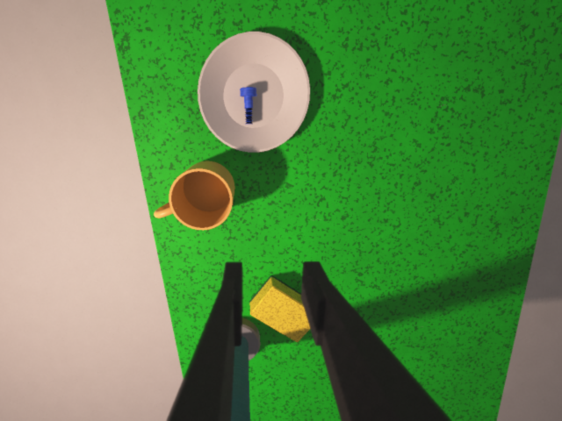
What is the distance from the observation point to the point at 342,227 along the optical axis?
1.579ft

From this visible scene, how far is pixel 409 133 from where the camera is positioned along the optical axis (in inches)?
17.67

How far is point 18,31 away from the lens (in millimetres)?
828

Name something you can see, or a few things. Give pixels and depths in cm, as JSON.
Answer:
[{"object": "mug", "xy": [200, 196], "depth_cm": 43.3}, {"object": "sponge", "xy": [280, 309], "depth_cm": 47.0}, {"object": "bolt", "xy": [248, 102], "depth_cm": 38.6}, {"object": "plate", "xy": [272, 86], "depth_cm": 40.0}]

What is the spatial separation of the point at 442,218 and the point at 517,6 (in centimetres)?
29.8

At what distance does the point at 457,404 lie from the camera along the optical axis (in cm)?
62.8

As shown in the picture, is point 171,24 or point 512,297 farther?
point 512,297

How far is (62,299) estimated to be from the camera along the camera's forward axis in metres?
1.118

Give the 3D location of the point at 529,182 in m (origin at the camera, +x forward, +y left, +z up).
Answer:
(0.496, -0.382, 0.043)

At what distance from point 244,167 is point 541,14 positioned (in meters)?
0.444

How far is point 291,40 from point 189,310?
46.1 centimetres

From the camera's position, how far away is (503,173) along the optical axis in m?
0.486

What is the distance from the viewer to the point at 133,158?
99.0 centimetres

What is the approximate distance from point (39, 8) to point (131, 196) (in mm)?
658

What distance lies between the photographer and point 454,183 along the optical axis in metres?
0.481

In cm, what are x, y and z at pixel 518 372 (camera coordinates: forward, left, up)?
(150.1, -110.8, -77.0)
